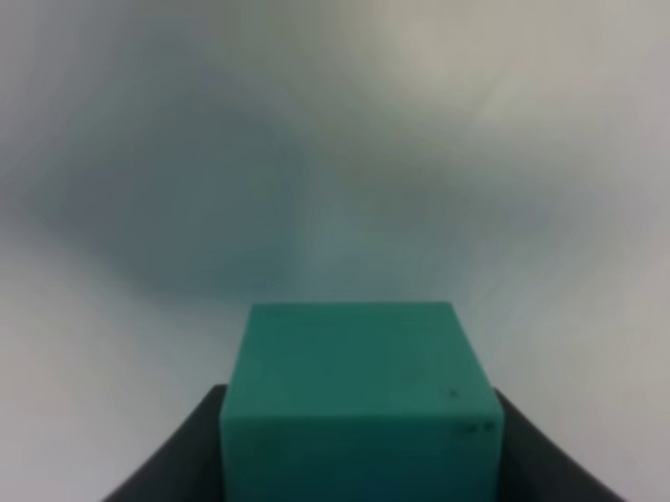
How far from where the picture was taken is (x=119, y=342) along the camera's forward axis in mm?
164

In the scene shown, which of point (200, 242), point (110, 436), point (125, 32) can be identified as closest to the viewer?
point (125, 32)

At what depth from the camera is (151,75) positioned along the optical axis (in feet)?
0.438

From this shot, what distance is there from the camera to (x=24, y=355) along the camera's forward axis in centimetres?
16.5

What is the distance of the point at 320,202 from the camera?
14.7 cm

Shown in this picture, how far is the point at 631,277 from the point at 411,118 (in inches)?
2.71

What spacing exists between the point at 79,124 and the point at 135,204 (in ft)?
0.068

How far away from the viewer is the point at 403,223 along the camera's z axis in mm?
150

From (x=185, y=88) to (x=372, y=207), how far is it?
0.049 m

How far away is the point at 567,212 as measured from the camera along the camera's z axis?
0.490 ft

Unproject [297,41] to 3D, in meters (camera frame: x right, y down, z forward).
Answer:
(-0.007, -0.042, 0.131)

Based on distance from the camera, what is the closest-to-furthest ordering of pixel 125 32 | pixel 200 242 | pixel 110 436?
pixel 125 32
pixel 200 242
pixel 110 436

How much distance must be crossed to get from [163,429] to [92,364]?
0.028 m

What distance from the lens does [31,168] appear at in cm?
14.3

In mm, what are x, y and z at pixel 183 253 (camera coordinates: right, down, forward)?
(-36, 1, 153)

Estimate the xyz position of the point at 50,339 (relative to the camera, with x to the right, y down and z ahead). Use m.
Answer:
(-0.072, 0.023, 0.163)

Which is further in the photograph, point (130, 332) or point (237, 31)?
point (130, 332)

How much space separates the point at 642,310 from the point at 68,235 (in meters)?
0.141

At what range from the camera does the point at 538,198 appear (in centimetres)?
14.8

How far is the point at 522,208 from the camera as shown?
149 mm

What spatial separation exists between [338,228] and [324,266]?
0.011m

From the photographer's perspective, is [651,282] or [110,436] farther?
[110,436]
